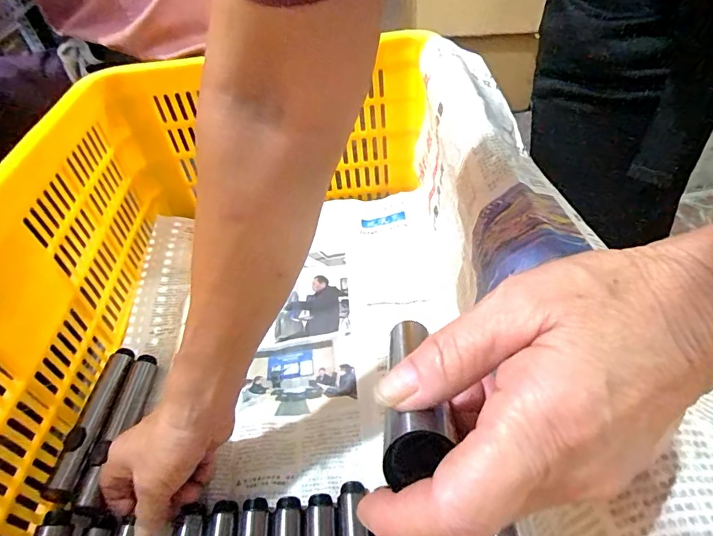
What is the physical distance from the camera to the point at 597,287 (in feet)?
0.466

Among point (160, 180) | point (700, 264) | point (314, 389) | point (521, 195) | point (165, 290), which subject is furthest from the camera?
point (160, 180)

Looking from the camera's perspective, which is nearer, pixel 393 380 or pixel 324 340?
pixel 393 380

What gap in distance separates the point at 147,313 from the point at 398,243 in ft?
1.059

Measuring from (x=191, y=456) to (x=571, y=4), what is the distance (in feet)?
1.564

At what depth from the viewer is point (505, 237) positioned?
0.267 meters

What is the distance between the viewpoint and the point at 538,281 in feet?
0.485

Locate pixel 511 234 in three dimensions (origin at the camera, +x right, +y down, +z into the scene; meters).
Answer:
(0.093, -0.020, 0.265)

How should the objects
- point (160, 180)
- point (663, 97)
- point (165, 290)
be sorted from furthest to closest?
1. point (160, 180)
2. point (165, 290)
3. point (663, 97)

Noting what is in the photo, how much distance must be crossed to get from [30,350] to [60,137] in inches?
8.38

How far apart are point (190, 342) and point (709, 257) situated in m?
0.280

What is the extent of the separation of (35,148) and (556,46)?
484 millimetres

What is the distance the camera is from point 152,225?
61.2cm

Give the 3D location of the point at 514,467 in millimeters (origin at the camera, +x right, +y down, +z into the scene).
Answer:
(43, 54, 120)

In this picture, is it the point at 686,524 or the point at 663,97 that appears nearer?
the point at 686,524

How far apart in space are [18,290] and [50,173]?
12.5cm

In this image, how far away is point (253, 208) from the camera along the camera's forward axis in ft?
0.850

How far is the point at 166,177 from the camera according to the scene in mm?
616

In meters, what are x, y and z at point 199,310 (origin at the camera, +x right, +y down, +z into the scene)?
(-0.105, 0.028, 0.294)

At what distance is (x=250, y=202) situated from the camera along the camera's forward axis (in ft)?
0.843

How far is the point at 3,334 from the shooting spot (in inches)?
13.43

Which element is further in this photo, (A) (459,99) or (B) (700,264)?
(A) (459,99)

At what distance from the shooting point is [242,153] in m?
0.245
